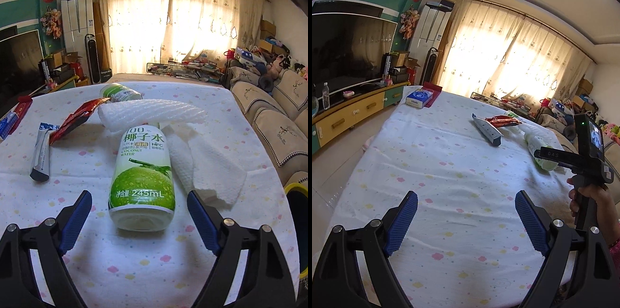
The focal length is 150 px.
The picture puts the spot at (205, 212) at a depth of 84 mm.
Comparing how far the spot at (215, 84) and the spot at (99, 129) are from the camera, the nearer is the spot at (99, 129).
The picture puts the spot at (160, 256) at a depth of 111 mm.
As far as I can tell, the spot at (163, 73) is 2142 mm from the camera.
